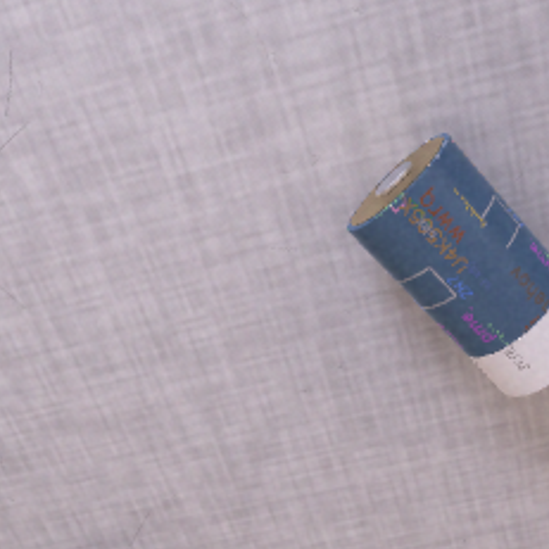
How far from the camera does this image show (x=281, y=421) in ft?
0.790

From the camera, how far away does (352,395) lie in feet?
0.771

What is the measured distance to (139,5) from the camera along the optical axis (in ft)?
0.680

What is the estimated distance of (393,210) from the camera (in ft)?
0.597

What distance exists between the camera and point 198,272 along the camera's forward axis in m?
0.228

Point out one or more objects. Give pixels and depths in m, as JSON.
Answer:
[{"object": "battery", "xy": [476, 269], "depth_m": 0.184}]

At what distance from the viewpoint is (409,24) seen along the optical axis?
200 millimetres

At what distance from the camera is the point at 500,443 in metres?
0.235

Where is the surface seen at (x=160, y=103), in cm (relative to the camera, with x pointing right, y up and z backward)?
(-2.7, 4.2, -21.4)

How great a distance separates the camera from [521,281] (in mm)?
186
